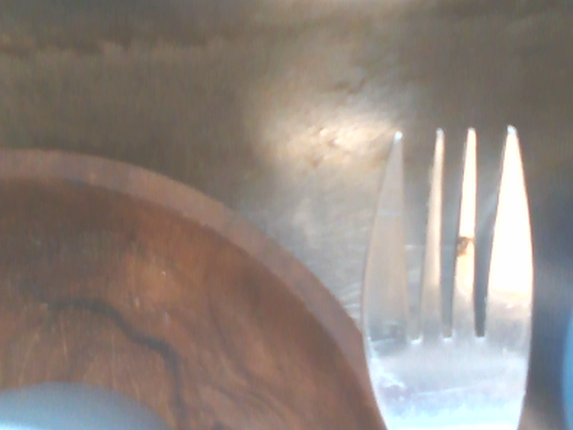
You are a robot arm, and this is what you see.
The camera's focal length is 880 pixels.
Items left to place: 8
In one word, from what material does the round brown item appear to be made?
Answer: Wood
Tell me the distance from the viewpoint to pixel column 381, row 51. Give it in cm. Digits only.
Answer: 22.3
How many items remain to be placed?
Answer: There are 8 items left to place.
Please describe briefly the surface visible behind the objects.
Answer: A worn, brownish-grey surface
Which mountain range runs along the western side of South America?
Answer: The Andes
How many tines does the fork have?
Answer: The fork has four tines.
